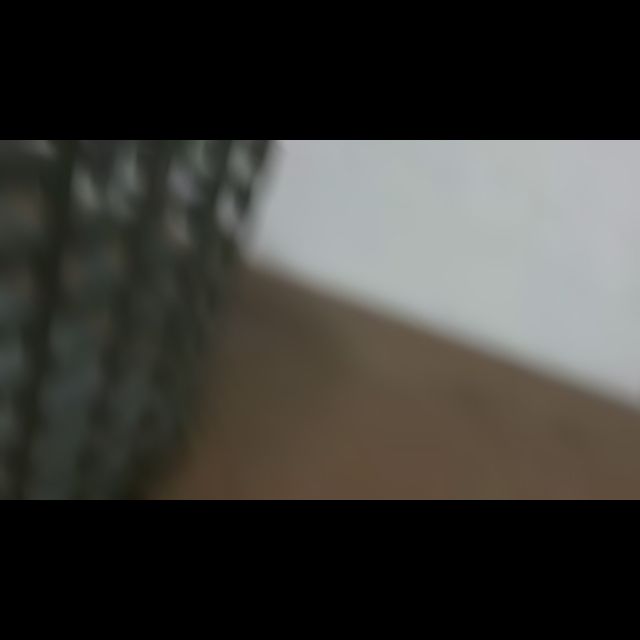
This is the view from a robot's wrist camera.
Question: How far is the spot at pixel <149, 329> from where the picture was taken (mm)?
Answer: 260

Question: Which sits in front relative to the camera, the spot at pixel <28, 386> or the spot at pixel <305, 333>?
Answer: spot at pixel <28, 386>

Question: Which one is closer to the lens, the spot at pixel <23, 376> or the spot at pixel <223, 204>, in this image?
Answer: spot at pixel <23, 376>

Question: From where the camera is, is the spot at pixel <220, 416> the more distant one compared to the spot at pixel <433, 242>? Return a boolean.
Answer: False

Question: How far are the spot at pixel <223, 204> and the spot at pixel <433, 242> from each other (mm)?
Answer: 383

